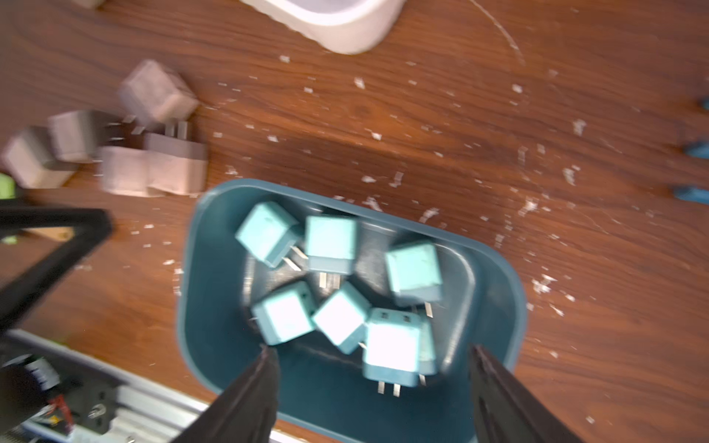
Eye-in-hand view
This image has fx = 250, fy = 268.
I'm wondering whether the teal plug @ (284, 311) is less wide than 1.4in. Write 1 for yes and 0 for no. 0
